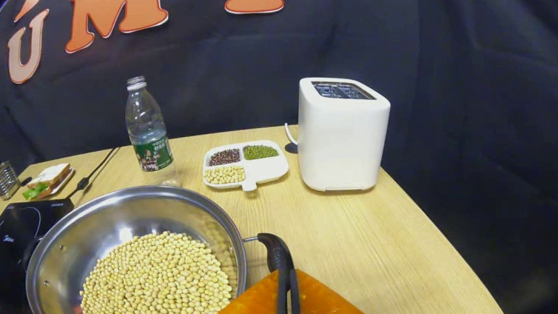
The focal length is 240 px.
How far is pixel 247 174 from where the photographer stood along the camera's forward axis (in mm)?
403

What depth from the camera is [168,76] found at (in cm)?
58.2

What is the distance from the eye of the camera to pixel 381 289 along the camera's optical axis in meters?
0.194

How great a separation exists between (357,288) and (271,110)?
0.592 meters

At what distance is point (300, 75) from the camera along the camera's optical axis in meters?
0.654

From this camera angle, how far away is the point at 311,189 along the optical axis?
1.243 feet

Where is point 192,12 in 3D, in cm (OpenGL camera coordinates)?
(-23.5, 45.2, -49.9)

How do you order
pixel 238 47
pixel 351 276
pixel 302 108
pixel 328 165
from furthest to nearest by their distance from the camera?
pixel 238 47, pixel 302 108, pixel 328 165, pixel 351 276

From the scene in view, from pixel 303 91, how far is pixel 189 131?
43.8cm

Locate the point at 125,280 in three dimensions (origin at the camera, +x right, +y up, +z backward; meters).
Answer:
(-0.179, -0.157, -0.193)

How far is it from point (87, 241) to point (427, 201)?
913mm

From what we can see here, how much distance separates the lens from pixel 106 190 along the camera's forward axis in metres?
0.390

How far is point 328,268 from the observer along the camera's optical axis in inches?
9.14

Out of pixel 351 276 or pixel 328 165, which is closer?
pixel 351 276

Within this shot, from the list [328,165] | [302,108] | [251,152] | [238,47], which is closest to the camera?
[328,165]

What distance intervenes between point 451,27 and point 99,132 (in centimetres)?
115.2

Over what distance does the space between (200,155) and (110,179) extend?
221mm

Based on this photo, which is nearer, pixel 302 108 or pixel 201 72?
pixel 302 108

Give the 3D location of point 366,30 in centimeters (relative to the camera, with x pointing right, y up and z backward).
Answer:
(25.8, 43.4, -58.0)

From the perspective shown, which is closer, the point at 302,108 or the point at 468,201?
the point at 302,108

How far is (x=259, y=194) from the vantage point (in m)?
0.374

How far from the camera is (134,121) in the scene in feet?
0.982

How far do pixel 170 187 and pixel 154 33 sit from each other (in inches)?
21.04
